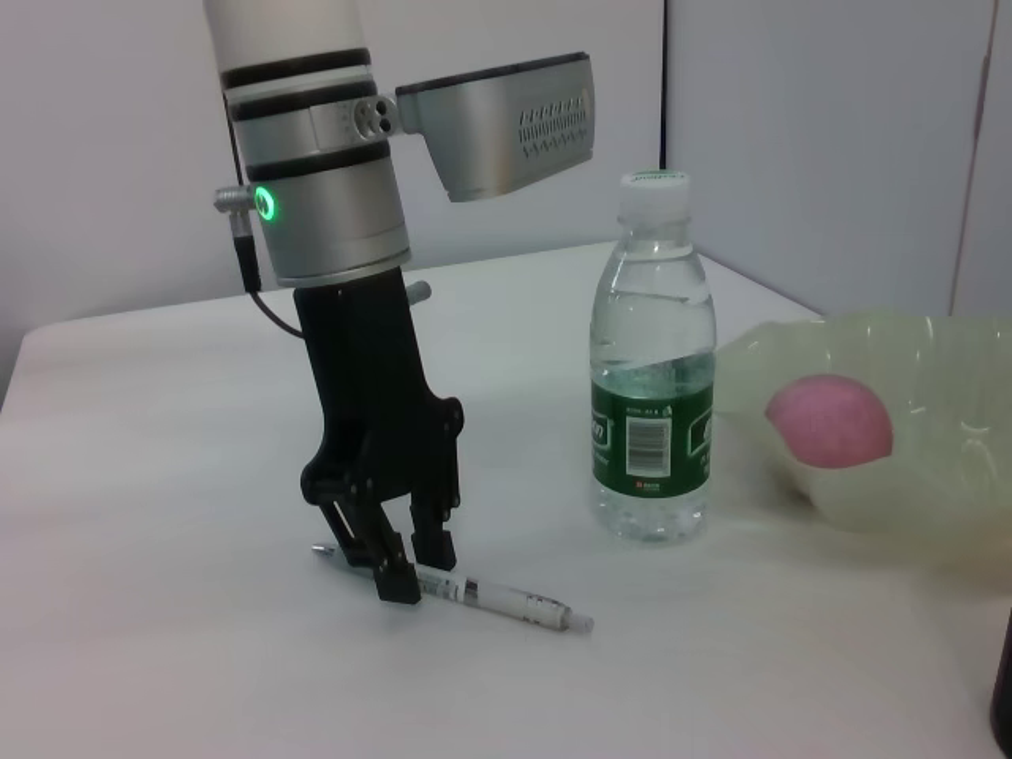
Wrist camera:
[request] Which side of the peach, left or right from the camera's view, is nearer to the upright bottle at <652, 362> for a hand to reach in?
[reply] left
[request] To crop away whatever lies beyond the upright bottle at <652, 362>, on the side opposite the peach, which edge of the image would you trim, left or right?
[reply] left
